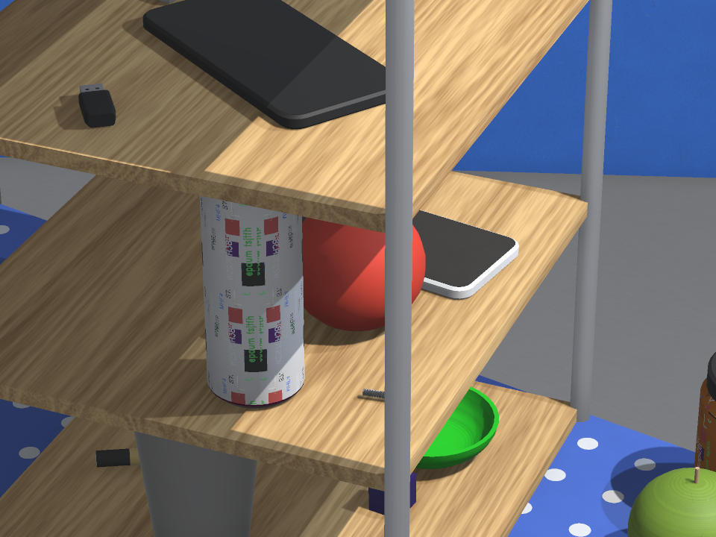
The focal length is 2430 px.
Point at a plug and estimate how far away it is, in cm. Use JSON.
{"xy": [96, 106], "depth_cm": 125.6}
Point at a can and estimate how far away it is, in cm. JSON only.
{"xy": [252, 303], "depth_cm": 126.7}
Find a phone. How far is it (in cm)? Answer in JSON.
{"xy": [272, 58], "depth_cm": 130.6}
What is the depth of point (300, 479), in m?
1.512
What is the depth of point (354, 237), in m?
1.332
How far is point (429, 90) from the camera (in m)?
1.290
